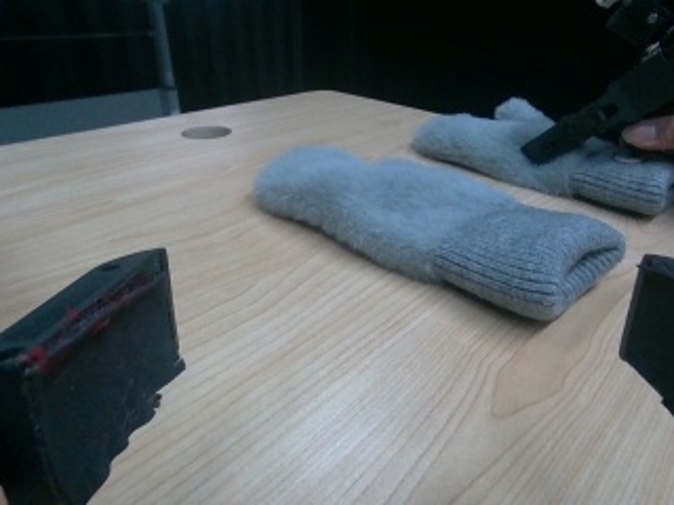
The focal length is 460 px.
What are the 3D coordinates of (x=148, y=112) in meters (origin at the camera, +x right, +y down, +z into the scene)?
(-0.568, -0.424, 1.401)

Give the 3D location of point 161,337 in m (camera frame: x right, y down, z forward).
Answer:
(-0.032, 0.016, 0.086)

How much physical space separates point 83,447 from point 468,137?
0.374 m

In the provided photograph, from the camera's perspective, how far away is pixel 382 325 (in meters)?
0.208

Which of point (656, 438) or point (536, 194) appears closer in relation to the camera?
point (656, 438)

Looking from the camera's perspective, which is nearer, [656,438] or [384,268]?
[656,438]

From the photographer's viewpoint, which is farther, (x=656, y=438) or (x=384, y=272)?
(x=384, y=272)

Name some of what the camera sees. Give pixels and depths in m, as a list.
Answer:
- bench (331, 348): 0.194 m

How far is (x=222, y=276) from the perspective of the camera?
0.242m

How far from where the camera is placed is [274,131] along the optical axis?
478mm

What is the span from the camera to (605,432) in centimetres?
15.6

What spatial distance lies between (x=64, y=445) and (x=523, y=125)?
39.5 cm

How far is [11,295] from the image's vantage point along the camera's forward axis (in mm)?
226

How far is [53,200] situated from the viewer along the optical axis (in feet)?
1.059

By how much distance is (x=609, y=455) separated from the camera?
5.80 inches

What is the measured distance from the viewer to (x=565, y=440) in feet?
0.500

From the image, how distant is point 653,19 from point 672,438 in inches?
10.67

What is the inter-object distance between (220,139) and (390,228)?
0.883 feet
